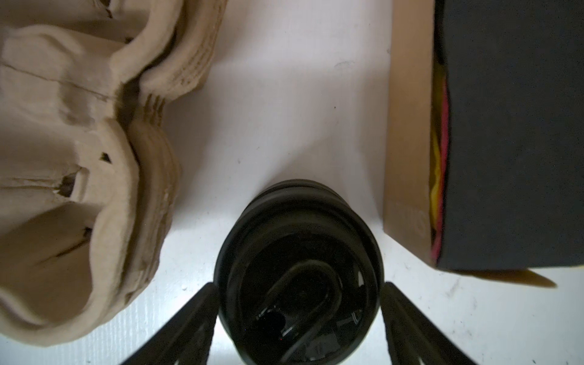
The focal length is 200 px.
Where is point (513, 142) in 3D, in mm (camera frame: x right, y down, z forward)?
(90, -14, 86)

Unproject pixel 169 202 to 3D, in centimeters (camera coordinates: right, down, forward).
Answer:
(-6.5, 1.2, 10.3)

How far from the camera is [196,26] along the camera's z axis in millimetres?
91

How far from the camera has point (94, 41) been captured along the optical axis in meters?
0.091

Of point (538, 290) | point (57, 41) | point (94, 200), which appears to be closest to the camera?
point (57, 41)

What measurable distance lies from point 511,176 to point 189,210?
0.182 m

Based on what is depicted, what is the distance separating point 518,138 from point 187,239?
0.194 metres

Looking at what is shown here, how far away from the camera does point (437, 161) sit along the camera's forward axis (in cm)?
8.9

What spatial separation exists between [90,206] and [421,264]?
0.224 metres

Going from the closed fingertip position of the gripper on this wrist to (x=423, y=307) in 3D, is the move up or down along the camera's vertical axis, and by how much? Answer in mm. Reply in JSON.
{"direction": "down", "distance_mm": 38}

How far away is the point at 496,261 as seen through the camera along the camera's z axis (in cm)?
8.8

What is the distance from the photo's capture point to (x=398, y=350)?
0.275 ft

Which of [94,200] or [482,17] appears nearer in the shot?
[482,17]

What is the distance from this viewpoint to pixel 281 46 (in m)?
0.146

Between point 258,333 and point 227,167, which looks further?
point 227,167

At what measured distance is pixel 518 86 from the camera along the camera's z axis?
3.37 inches

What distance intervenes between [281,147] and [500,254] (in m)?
0.126

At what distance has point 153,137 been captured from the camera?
0.097 m

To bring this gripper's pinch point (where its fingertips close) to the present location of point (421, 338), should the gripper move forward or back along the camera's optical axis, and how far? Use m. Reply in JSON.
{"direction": "back", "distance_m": 0.025}

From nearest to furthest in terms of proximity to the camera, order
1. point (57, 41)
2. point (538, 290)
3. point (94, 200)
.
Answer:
point (57, 41), point (94, 200), point (538, 290)

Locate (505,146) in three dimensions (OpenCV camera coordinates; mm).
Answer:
(86, -12, 86)

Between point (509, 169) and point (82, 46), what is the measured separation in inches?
7.25

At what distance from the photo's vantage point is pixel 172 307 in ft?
0.501

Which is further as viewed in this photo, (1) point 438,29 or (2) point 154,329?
(2) point 154,329

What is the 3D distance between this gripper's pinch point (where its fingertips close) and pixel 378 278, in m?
0.040

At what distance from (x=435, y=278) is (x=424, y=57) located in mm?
139

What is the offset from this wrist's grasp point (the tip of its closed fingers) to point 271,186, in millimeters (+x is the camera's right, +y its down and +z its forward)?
(-18, -44, 51)
